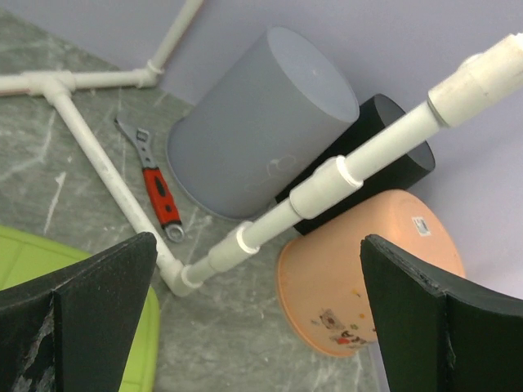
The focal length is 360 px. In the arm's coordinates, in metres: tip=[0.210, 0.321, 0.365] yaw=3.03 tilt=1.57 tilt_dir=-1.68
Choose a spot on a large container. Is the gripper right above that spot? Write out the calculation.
Large container: pixel (279, 108)
Where the gripper would land: (71, 389)
Offset right in the picture: about 0.111 m
Offset up in the picture: about 0.325 m
Picture right, in the arm's axes = (cos(yaw), sin(yaw)) = (cos(3.03), sin(3.03)) = (-0.994, 0.111)
Picture up, in the arm's axes = (-sin(yaw), cos(yaw)) = (-0.111, -0.994)
Move = offset right * picture right + offset up * picture up = 0.111 * (-0.994, 0.111) + 0.325 * (-0.111, -0.994) = (-0.146, -0.311) m
Goal = tip + move = (0.210, 0.321) + (-0.146, -0.311) = (0.064, 0.010) m
Length of the move = sqrt((-0.146)^2 + (-0.311)^2) = 0.344 m
Lined up (within 0.02 m)? 0.344 >= 0.02, so no
